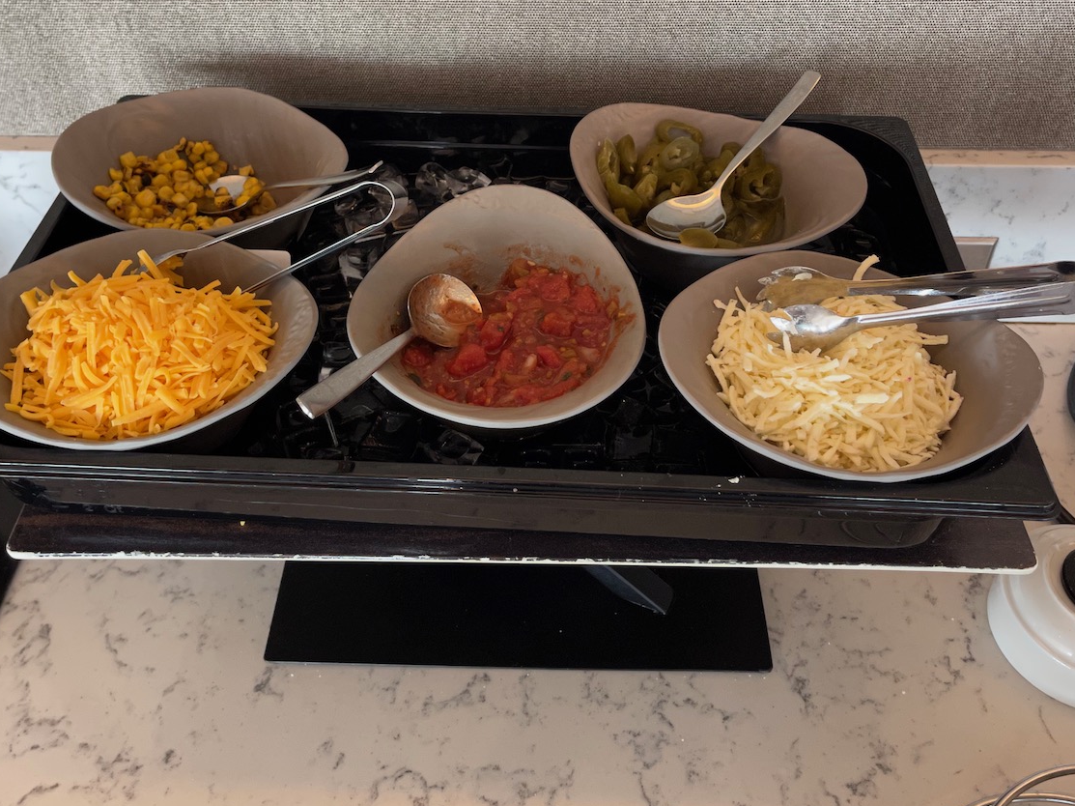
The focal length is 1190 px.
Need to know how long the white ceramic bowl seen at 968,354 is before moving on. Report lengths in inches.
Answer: 7.1
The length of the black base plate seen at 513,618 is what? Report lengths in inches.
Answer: 10.0
